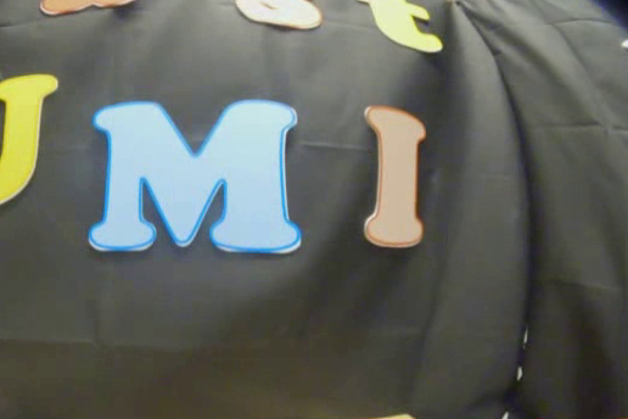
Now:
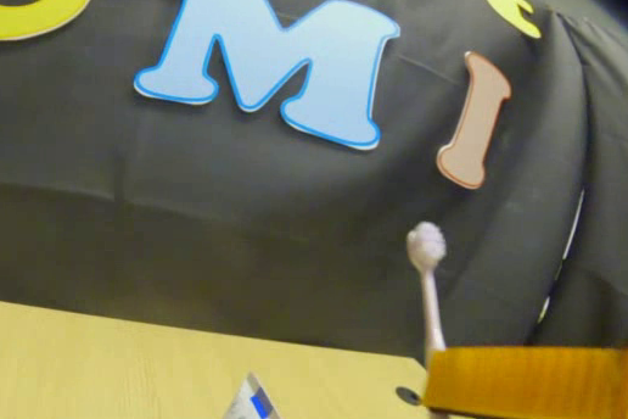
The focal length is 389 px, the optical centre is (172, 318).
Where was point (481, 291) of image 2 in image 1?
[455, 336]
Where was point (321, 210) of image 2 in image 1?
[271, 312]
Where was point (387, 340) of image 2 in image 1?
[377, 407]
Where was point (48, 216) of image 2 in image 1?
[48, 361]
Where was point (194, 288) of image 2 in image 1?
[179, 401]
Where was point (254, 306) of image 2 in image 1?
[237, 406]
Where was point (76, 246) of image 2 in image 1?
[75, 382]
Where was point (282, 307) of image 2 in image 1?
[263, 402]
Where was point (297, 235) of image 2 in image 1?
[256, 339]
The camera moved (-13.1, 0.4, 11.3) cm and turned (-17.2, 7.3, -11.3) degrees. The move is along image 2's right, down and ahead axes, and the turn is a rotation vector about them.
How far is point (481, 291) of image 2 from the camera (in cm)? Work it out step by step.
In image 1: (455, 336)
Lens distortion: too large to triangulate
Depth: about 59.3 cm
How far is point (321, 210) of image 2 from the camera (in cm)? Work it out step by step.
In image 1: (271, 312)
Lens distortion: too large to triangulate
Depth: about 58.6 cm
